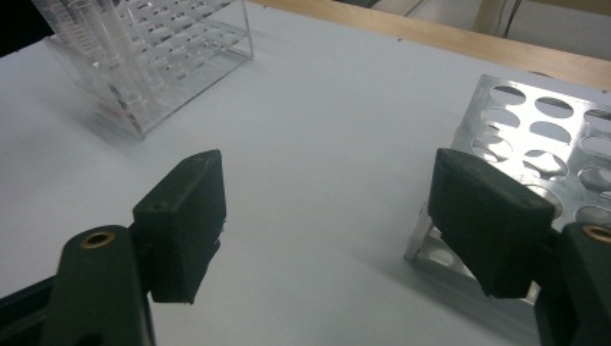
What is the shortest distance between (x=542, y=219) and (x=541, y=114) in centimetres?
12.9

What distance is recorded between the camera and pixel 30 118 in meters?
0.302

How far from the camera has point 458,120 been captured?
0.273m

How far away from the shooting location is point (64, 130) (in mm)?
289

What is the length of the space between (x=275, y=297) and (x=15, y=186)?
0.763 ft

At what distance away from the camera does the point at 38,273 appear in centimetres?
20.1

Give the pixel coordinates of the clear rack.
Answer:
[166,65]

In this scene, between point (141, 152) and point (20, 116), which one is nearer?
point (141, 152)

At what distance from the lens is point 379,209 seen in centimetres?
22.0

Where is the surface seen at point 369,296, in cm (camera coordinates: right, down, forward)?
(3.8, 7.2, 18.3)

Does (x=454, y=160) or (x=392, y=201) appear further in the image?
(x=392, y=201)

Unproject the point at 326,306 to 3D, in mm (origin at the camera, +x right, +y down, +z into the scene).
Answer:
(12, 77, 180)

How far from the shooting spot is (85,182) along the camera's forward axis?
24.8 cm

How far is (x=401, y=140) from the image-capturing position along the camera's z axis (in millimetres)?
261

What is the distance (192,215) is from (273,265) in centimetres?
12.8

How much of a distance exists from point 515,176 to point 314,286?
0.121m

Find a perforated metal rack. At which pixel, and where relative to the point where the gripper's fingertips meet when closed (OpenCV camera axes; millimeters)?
(548, 136), offset (120, -26, 52)

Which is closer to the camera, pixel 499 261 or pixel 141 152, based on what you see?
pixel 499 261

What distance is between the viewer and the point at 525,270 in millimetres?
73
